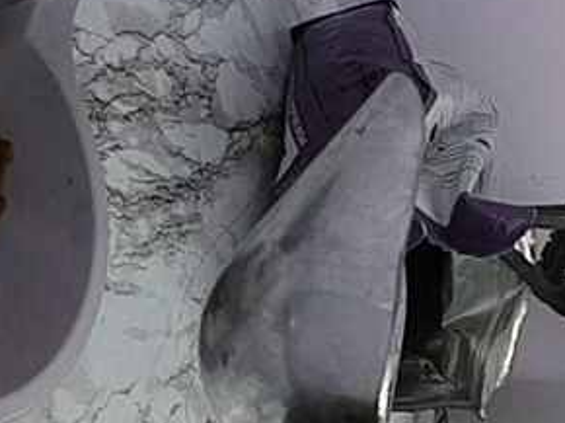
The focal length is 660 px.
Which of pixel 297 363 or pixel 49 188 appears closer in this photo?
pixel 297 363

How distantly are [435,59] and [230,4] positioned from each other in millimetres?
168

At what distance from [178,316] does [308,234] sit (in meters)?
0.252

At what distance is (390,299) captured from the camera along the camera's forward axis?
0.103 meters

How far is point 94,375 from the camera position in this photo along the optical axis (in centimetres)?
28.2

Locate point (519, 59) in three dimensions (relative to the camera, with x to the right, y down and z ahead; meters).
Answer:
(0.316, -0.202, 0.823)

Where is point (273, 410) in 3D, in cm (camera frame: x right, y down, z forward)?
(-0.2, 3.2, 10.4)

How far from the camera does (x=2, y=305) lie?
21.7cm

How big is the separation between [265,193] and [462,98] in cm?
15.6

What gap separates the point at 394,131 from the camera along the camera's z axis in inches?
5.29

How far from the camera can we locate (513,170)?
32.36 inches

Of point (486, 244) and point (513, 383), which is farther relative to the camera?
point (513, 383)

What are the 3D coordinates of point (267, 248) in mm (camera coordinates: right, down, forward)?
(-3, 7, 117)

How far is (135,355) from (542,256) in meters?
0.242

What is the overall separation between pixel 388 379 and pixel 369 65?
38.2 cm

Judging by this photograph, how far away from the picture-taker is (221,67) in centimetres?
44.9

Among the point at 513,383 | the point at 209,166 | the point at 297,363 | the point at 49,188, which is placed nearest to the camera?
the point at 297,363

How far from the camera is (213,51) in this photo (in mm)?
439

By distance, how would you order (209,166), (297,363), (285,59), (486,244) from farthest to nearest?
(285,59) > (209,166) > (486,244) > (297,363)

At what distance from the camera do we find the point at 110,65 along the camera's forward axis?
33.4cm

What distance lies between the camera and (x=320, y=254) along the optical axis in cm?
11.0

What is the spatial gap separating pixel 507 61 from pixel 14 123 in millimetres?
742

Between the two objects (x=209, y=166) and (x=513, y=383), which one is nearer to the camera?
(x=209, y=166)
